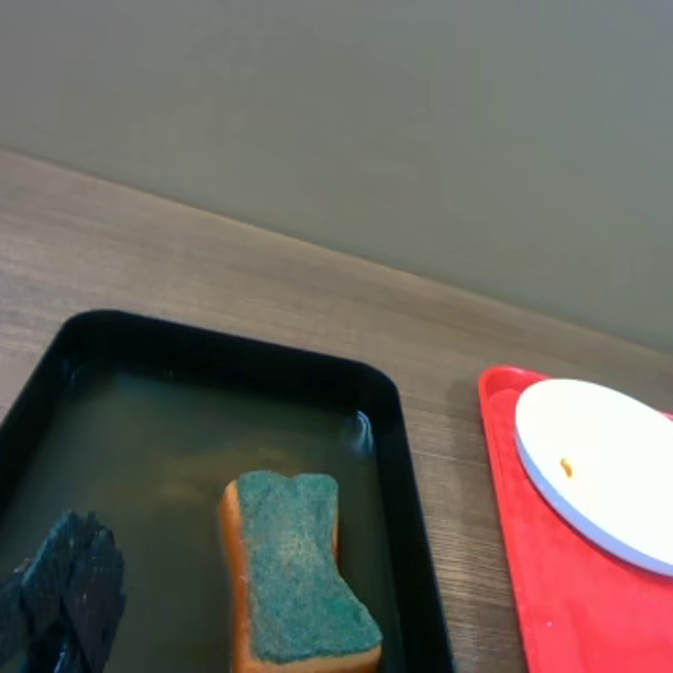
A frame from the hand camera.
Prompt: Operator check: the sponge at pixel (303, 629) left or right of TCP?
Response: left

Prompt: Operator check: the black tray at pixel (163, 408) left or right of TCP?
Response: left

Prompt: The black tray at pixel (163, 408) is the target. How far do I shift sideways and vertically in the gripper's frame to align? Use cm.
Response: 14.3 to the left, 11.1 down

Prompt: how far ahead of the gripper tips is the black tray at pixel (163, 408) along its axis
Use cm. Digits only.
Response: 21.5

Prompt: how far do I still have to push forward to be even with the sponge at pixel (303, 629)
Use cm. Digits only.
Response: 8.8

